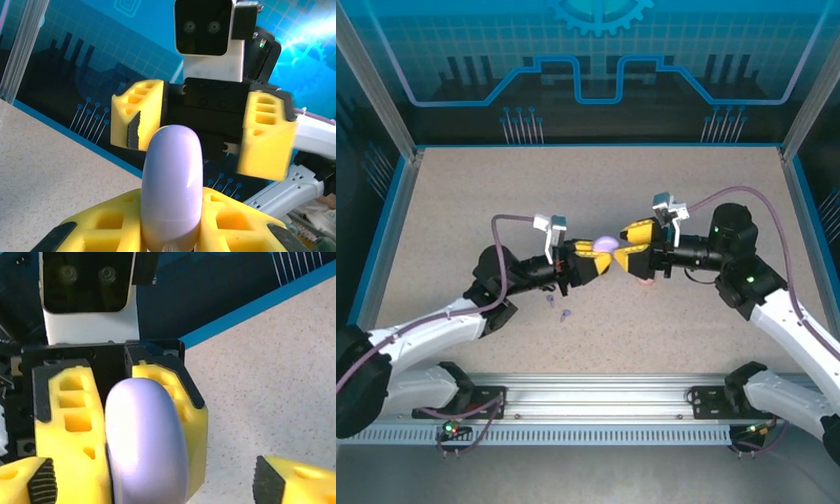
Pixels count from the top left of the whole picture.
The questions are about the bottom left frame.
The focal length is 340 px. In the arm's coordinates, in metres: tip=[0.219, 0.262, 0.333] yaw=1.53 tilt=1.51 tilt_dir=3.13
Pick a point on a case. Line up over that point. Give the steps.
Case: at (146, 466)
Going straight down, the gripper lands at: (156, 477)
Error right in the picture ~ -0.002 m
Error up in the picture ~ 0.002 m
Picture right, in the arm's axes = (cos(yaw), sin(yaw)) = (cos(1.53), sin(1.53)) = (0.041, 0.999)
Picture up, in the arm's axes = (-sin(yaw), cos(yaw)) = (-0.999, 0.041)
Move = error right * picture right + error up * picture up = -0.002 * (0.041, 0.999) + 0.002 * (-0.999, 0.041) = (-0.002, -0.002) m
New position = tip + move = (0.219, 0.262) + (-0.002, -0.002) = (0.217, 0.260) m
Length of the move = sqrt((-0.002)**2 + (-0.002)**2) = 0.003 m
Lined up before moving (within 0.02 m)? 0.003 < 0.02, so yes
